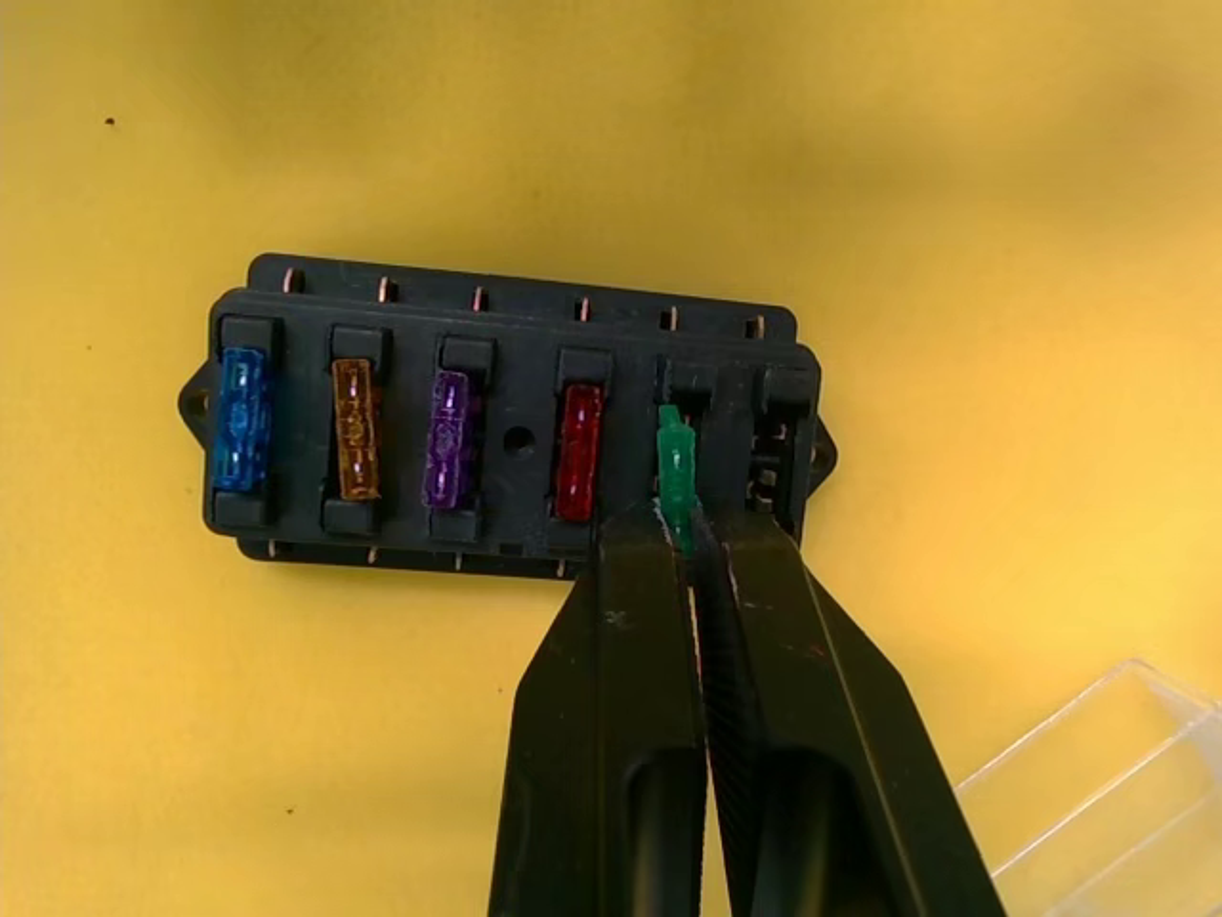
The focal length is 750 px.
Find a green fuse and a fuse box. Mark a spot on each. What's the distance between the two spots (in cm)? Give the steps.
Green fuse: at (676, 438), depth ≈ 10.5 cm
Fuse box: at (417, 419), depth ≈ 11.2 cm
Offset in the image plane ≈ 3.8 cm
Depth offset = 11.2 − 10.5 = 0.7 cm
Straight-line distance = √(offset in the image plane² + depth offset²) = √(3.8² + 0.7²) = 3.9 cm
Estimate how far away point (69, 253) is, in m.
0.13
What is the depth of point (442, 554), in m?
0.12
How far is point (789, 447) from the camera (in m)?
0.12
